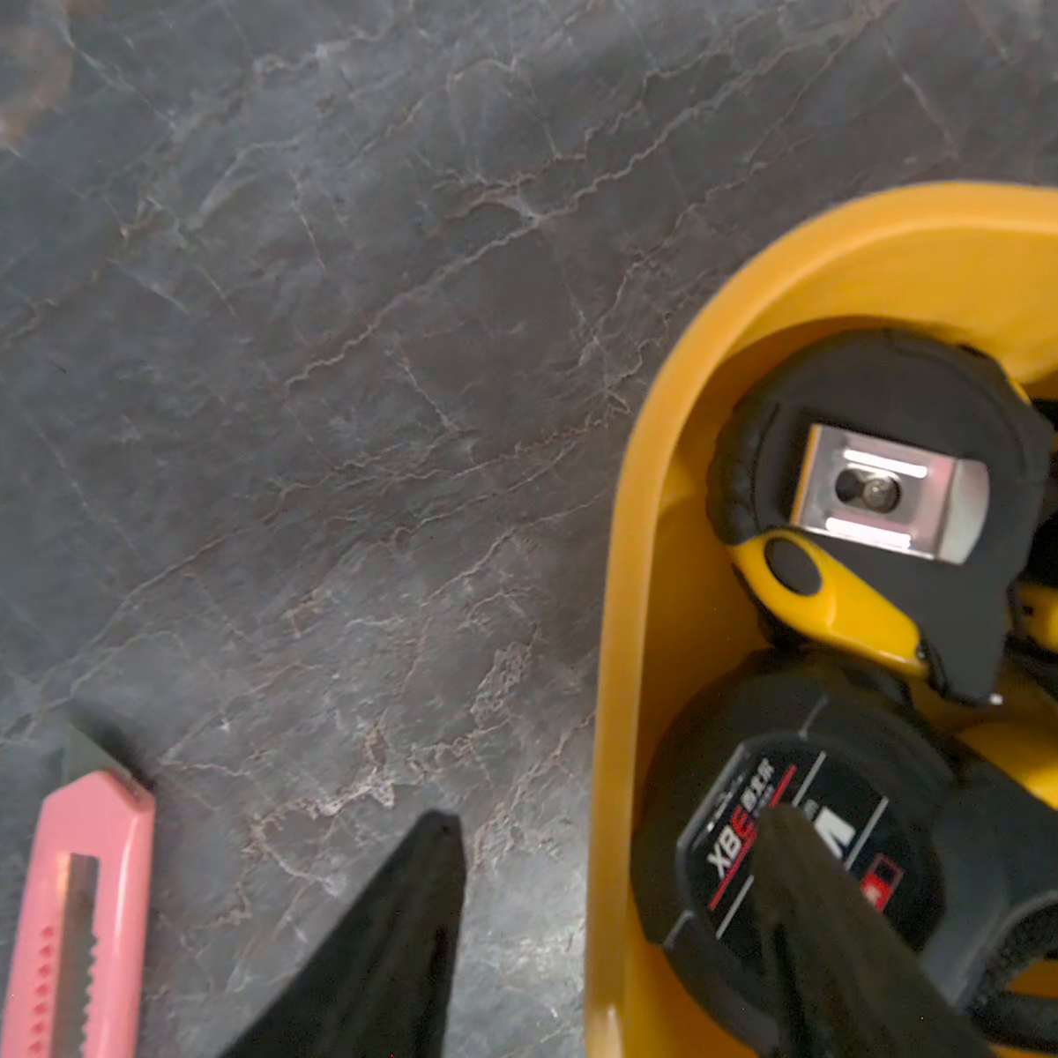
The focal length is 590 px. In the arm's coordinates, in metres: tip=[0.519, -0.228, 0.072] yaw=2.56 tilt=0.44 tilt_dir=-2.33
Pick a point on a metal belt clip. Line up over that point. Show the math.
Metal belt clip: pixel (882, 494)
Going straight down, the gripper lands at: (597, 851)
Gap right in the picture ≈ 0.056 m
Gap up in the picture ≈ 0.053 m
Picture right, in the arm's axes = (cos(yaw), sin(yaw)) = (cos(2.56), sin(2.56)) = (-0.836, 0.549)
Picture up, in the arm's axes = (-sin(yaw), cos(yaw)) = (-0.549, -0.836)
Move = gap right × picture right + gap up × picture up = 0.056 × (-0.836, 0.549) + 0.053 × (-0.549, -0.836) = (-0.076, -0.014) m
New position = tip + move = (0.519, -0.228) + (-0.076, -0.014) = (0.443, -0.242) m
Distance to move = √((-0.076)² + (-0.014)²) = 0.077 m
Lined up to begin with (within 0.02 m)? 0.077 ≥ 0.02, so no
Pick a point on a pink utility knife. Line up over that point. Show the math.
Pink utility knife: pixel (77, 967)
Going straight down, the gripper lands at: (597, 851)
Gap right in the picture ≈ -0.118 m
Gap up in the picture ≈ -0.049 m
Picture right, in the arm's axes = (cos(yaw), sin(yaw)) = (cos(2.56), sin(2.56)) = (-0.836, 0.549)
Picture up, in the arm's axes = (-sin(yaw), cos(yaw)) = (-0.549, -0.836)
Move = gap right × picture right + gap up × picture up = -0.118 × (-0.836, 0.549) + (-0.049) × (-0.549, -0.836) = (0.126, -0.024) m
New position = tip + move = (0.519, -0.228) + (0.126, -0.024) = (0.645, -0.252) m
Distance to move = √(0.126² + (-0.024)²) = 0.128 m
Lined up to begin with (within 0.02 m)? 0.128 ≥ 0.02, so no
